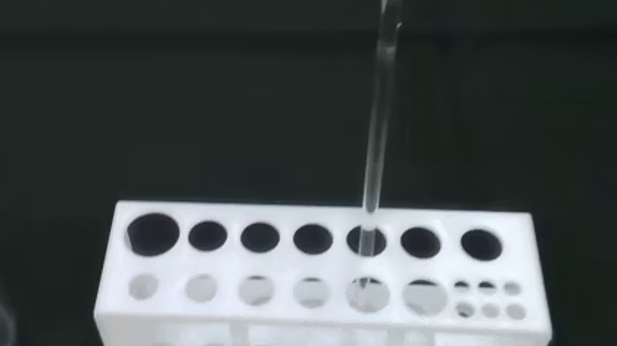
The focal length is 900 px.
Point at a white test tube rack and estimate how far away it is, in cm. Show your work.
Position in the image: (320, 323)
Edges: (96, 321), (550, 333)
Span in pixels = √((550 − 96)² + (333 − 321)²) = 454 px
Physical span ≈ 22.6 cm
Distance from the camera = focal length × physical span / span in pixels = 900 × 22.6 / 454 = 44.8 cm
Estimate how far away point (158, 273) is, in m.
0.472
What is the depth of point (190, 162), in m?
0.635
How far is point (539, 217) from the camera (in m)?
0.594
